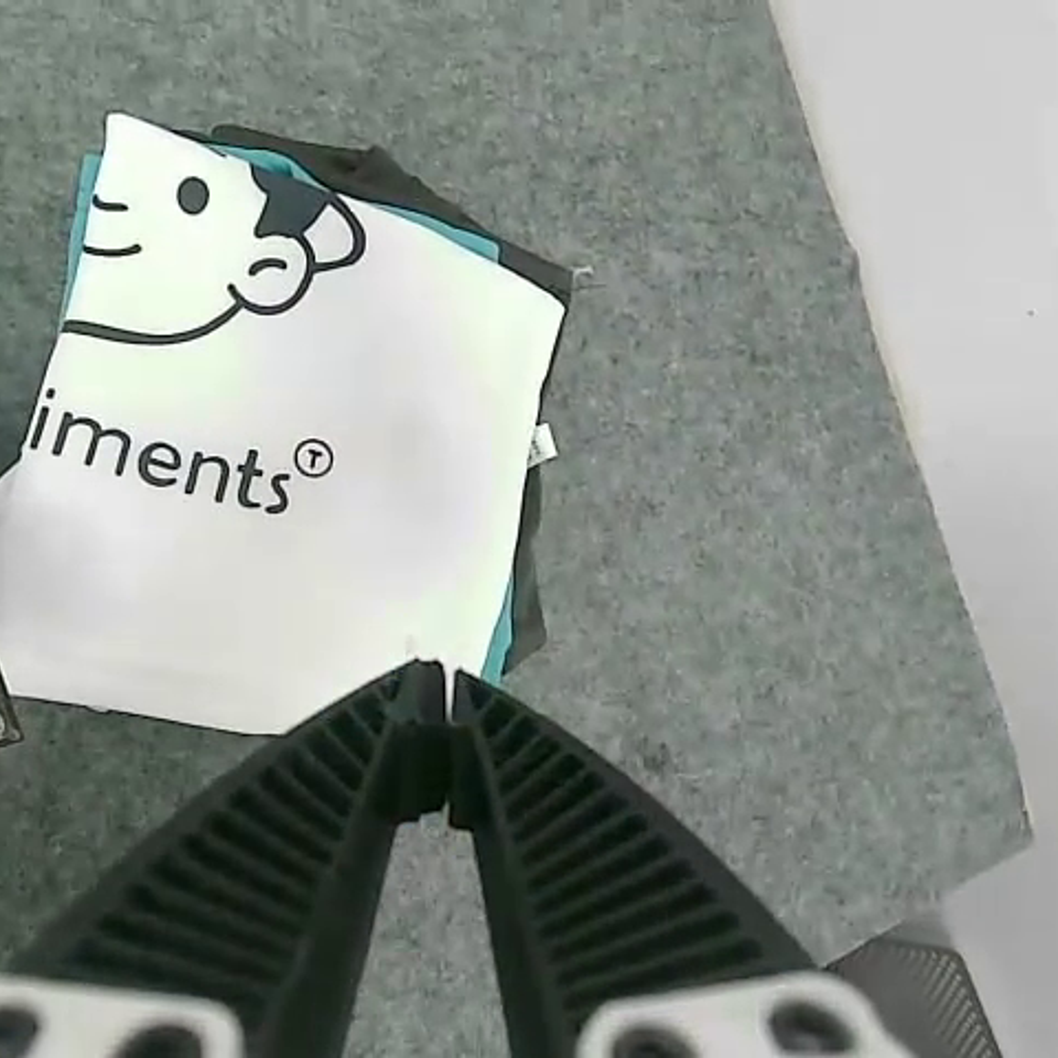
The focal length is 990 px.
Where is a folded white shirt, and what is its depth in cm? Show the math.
Pixel: (292, 505)
Opposite edges: (185, 722), (356, 198)
Size in the image = sqrt((356 - 185)^2 + (722 - 198)^2) = 551 px
True size ≈ 16.6 cm
Distance = focal length * true size / size in the image = 990 * 16.6 / 551 = 29.8 cm
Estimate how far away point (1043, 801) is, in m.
0.483
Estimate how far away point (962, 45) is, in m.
0.429
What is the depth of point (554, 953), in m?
0.085
